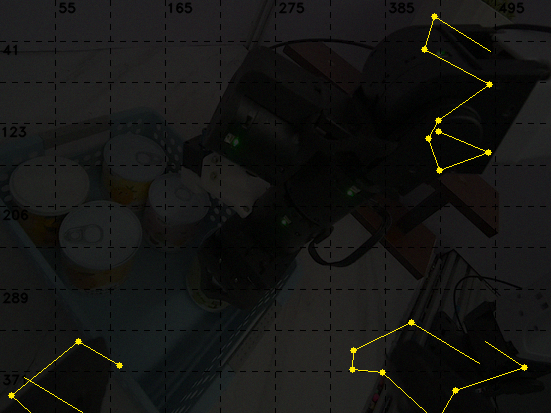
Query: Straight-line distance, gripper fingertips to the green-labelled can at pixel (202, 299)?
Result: Around 26 cm, I'd say.
